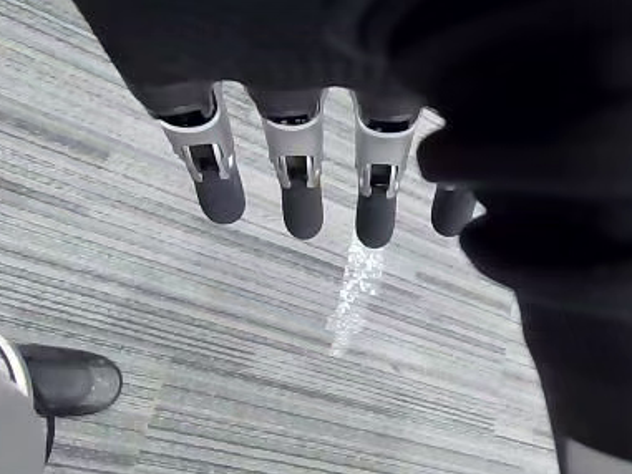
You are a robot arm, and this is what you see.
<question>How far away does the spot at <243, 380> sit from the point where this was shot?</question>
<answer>Looks like 57.4 cm.</answer>
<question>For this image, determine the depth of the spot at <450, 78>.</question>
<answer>The camera is 6.6 cm from the spot at <450, 78>.</answer>
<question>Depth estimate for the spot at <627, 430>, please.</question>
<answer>Depth: 6.2 cm.</answer>
